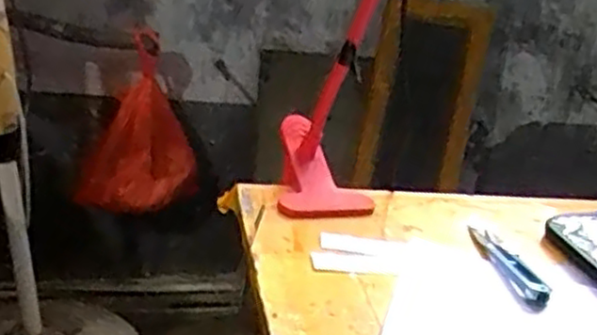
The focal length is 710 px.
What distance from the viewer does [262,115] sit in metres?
1.522

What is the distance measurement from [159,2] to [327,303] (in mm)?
1115

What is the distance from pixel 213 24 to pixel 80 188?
0.438 m

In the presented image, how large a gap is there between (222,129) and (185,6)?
0.272m

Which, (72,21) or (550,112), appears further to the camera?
(550,112)

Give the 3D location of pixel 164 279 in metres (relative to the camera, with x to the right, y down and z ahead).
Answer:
(-0.299, 0.251, 1.602)

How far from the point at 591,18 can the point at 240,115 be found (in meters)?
0.806

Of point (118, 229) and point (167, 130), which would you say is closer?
point (167, 130)

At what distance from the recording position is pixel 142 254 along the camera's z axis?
5.275ft

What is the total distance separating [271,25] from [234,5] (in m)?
0.088

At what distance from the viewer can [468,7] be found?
1.470 metres

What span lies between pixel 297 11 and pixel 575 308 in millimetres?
1128

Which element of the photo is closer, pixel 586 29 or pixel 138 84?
pixel 138 84

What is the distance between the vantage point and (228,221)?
1552 mm

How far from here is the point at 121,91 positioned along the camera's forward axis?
4.659 feet

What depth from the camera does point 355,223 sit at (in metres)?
0.509

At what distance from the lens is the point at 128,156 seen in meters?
1.427

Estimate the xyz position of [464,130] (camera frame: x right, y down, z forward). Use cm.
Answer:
(39.9, -8.9, 170.4)

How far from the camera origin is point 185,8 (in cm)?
142.6

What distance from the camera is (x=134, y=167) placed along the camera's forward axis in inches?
56.58

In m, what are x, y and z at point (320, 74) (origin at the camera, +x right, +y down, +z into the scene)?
(0.047, -0.196, 1.510)
